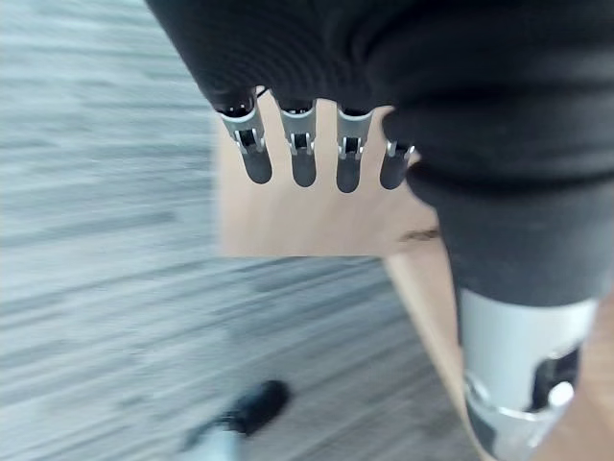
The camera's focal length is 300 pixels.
Of the spot at (58,320) and the spot at (395,41), the one with the larger depth is the spot at (58,320).
The range from the camera to the spot at (274,307) is 887 millimetres.
The direct distance between the spot at (349,136) and the spot at (54,142) works out to 1055 millimetres.
When the spot at (349,136) and the spot at (451,222) are compared by distance to the camera, the closer is the spot at (451,222).
Measured from the camera, the spot at (54,142) is 863 millimetres away.
The camera is separated from the spot at (158,214) by 887 millimetres.
The spot at (395,41) and the spot at (274,307) are 865 millimetres apart.
From the spot at (451,222) to the spot at (58,320) it is 861 millimetres.
